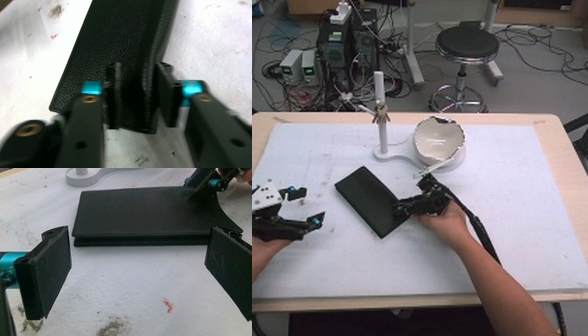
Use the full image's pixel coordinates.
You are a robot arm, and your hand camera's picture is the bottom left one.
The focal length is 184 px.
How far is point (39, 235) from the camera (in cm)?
22.5
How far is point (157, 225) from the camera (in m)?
0.21
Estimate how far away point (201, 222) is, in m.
0.21
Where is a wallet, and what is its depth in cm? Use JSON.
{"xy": [146, 216], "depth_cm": 22.2}
